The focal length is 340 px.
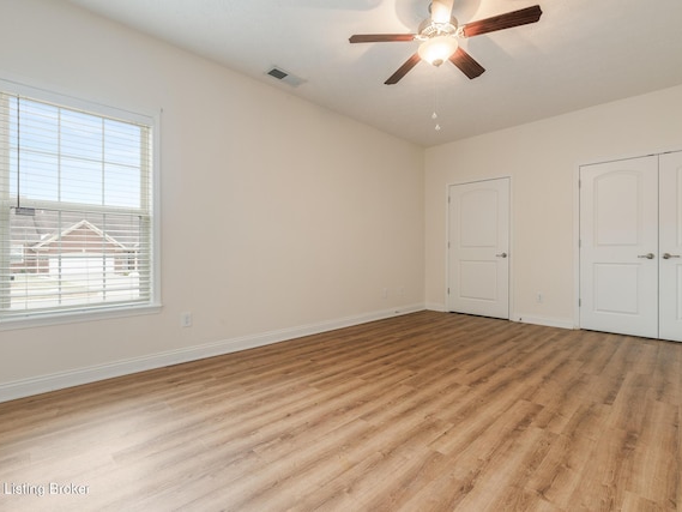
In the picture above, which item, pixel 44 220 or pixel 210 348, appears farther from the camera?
pixel 210 348

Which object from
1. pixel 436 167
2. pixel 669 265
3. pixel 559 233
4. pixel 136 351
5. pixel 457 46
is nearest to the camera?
pixel 457 46

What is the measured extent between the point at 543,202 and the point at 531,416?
3.58 m

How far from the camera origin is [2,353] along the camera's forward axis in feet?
7.44

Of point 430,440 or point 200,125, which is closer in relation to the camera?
point 430,440

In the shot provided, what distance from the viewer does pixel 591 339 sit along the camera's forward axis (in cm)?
392

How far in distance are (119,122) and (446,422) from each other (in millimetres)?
3328

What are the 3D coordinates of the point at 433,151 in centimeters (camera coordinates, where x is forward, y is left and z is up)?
(588, -162, 183)

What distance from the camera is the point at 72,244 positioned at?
2.55 m

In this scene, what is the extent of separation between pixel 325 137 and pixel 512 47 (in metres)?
2.19

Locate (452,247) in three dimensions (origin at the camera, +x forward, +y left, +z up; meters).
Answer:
(5.67, -1.88, 0.14)

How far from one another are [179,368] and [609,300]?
16.4ft

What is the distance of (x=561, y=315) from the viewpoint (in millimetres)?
4579

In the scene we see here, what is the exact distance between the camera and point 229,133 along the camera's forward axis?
339cm

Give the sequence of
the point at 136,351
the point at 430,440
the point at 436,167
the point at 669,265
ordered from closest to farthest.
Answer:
the point at 430,440 → the point at 136,351 → the point at 669,265 → the point at 436,167

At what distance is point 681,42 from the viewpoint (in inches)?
116

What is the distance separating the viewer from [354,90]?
3.83 metres

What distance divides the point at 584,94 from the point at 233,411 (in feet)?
16.0

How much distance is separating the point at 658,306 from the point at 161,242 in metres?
5.41

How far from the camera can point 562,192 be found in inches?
180

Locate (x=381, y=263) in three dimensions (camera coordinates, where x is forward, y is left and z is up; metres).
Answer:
(5.13, -0.62, -0.11)

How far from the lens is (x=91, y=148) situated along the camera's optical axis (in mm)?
2624

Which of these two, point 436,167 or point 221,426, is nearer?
point 221,426
